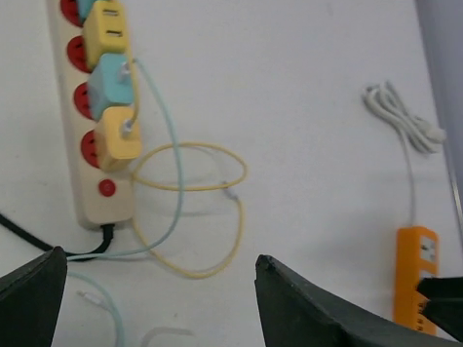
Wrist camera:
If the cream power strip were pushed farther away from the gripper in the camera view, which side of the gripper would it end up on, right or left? left
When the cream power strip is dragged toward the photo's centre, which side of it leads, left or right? right
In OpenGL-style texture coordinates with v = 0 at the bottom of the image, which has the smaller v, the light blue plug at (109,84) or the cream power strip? the cream power strip
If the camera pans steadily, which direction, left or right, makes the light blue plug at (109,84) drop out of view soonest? right
